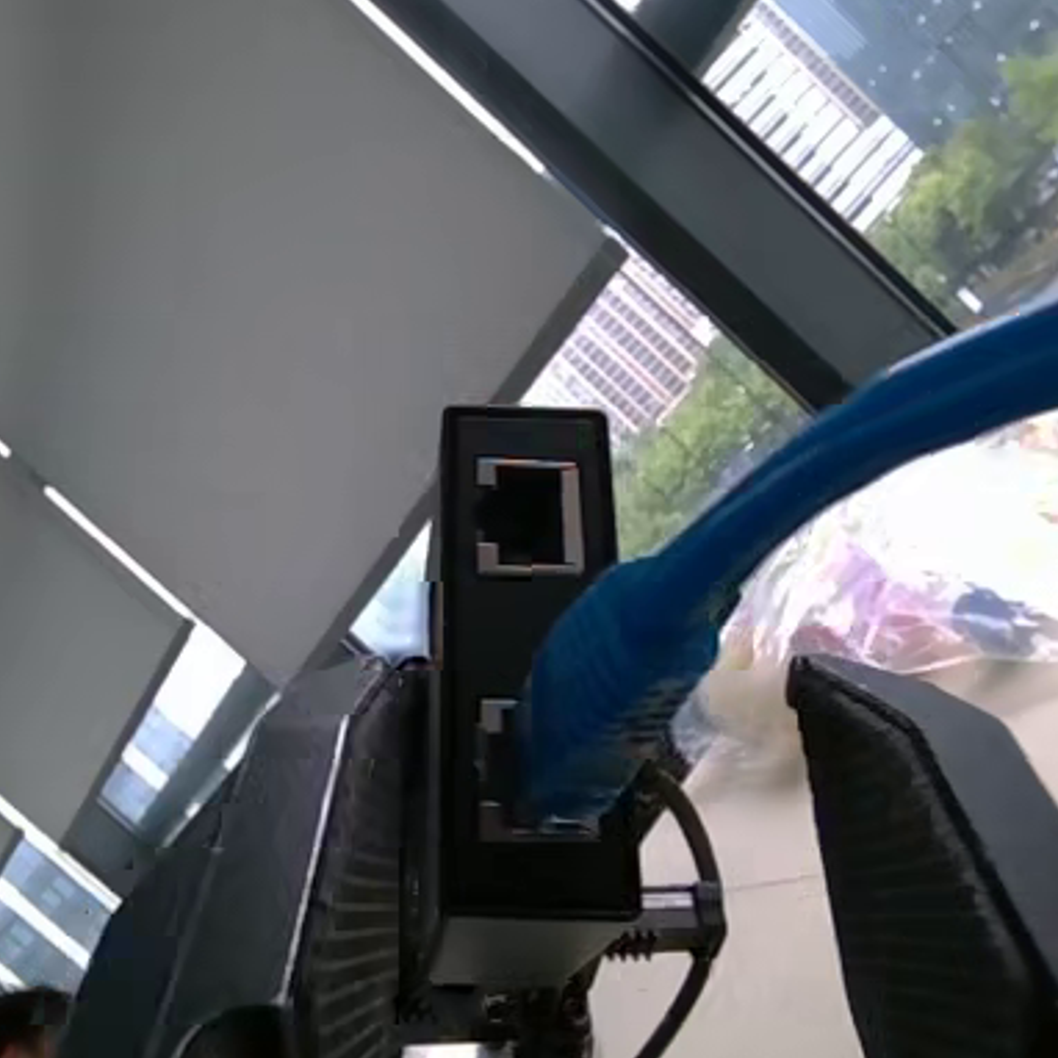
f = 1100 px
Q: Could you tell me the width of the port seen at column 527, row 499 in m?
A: 0.011 metres
